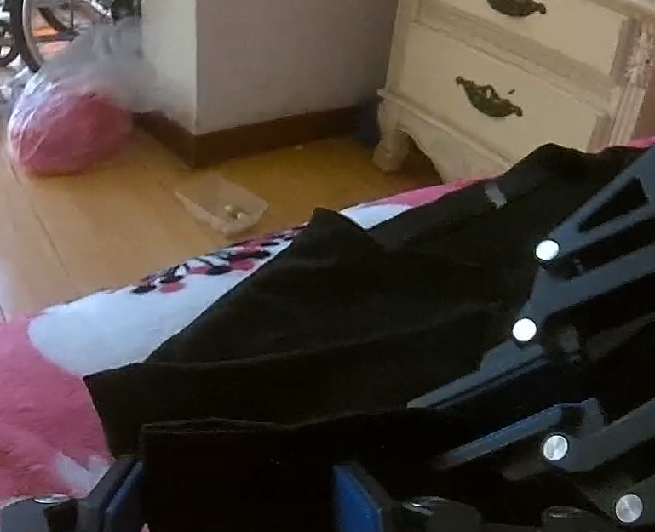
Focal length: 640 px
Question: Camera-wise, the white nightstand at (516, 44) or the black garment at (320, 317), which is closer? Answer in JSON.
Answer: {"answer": "black garment"}

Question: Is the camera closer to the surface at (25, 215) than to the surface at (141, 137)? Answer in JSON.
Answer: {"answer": true}

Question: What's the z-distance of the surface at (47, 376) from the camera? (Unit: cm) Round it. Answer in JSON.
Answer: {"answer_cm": 21}

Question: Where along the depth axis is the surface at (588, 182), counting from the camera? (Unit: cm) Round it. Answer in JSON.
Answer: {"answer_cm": 38}

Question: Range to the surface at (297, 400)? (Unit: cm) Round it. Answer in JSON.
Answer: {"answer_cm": 20}

